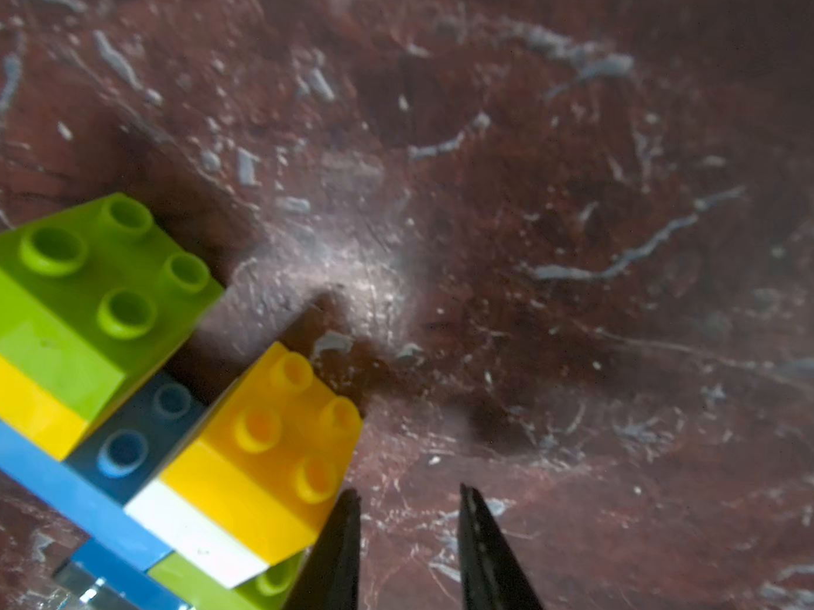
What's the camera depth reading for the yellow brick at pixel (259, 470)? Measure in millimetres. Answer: 79 mm.
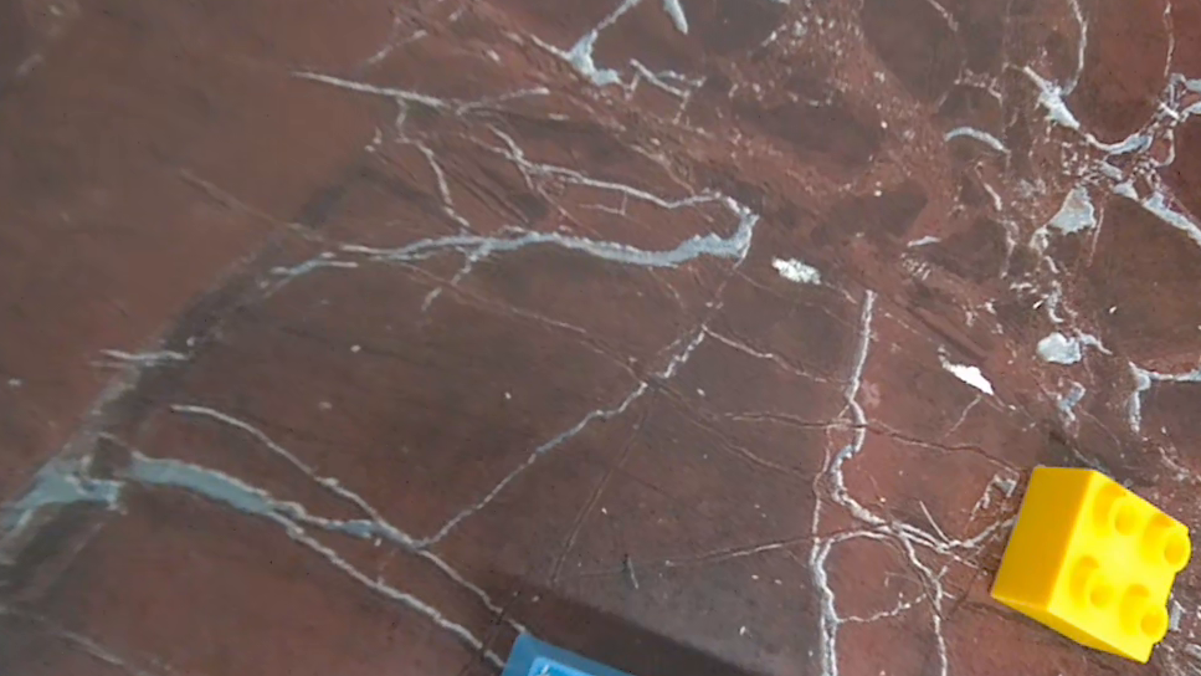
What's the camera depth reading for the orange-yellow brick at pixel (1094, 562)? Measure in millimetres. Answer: 183 mm.
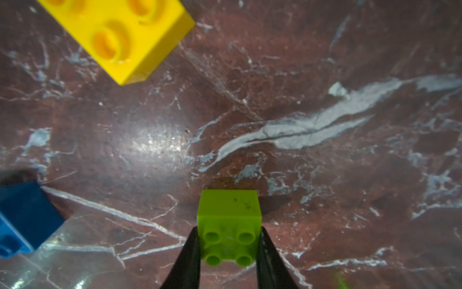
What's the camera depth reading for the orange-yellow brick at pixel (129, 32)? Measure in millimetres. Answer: 51 mm.
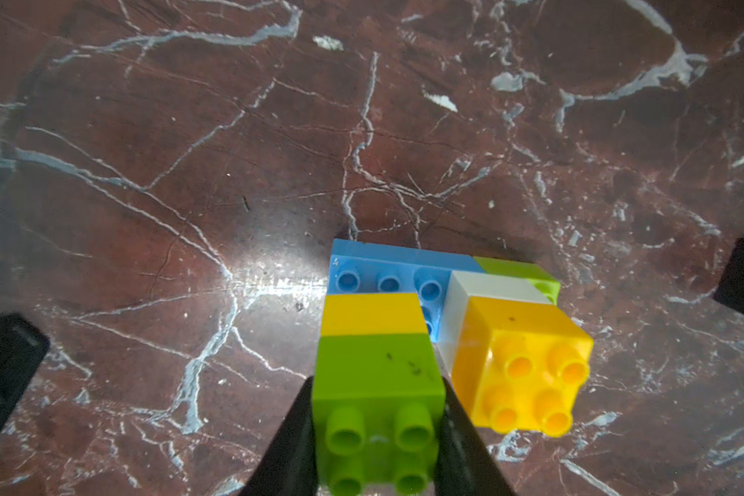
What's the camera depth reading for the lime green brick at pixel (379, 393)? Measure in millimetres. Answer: 73 mm.
